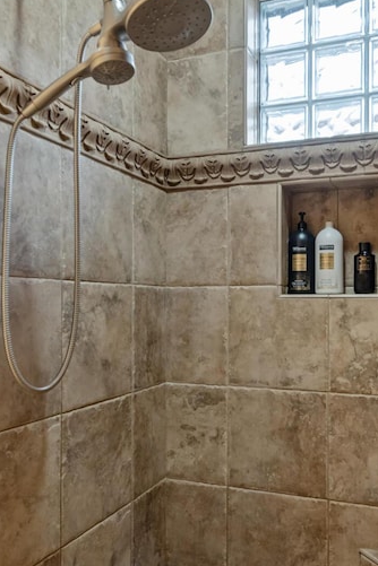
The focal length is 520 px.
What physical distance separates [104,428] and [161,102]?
1.09 meters

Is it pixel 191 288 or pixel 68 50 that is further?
pixel 191 288

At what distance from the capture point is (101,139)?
1501 mm

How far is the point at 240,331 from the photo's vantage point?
1685mm

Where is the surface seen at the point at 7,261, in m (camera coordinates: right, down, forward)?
(-0.35, -0.03, 1.07)

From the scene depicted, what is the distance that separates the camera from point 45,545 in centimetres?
115

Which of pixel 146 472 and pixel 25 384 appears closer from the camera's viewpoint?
pixel 25 384

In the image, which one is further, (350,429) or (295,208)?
(295,208)

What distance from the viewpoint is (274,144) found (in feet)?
5.57

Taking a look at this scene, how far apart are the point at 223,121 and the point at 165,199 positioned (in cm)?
31

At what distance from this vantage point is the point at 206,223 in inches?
70.1

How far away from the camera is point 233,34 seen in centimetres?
185

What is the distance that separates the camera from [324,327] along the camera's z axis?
158 centimetres

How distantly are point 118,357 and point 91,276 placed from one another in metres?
0.25

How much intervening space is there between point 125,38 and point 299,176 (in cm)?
73

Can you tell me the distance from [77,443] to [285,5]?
5.28 feet

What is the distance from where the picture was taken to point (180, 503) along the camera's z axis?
1683mm

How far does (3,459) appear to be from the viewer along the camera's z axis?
108 centimetres

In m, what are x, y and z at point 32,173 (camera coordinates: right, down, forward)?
(-0.34, -0.23, 1.25)

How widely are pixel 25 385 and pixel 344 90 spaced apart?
141cm

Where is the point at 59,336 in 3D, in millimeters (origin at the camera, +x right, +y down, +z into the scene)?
(-310, 136, 1277)

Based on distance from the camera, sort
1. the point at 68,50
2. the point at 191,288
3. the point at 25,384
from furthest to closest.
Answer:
1. the point at 191,288
2. the point at 68,50
3. the point at 25,384

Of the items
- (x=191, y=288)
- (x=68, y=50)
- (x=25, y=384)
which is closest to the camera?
(x=25, y=384)
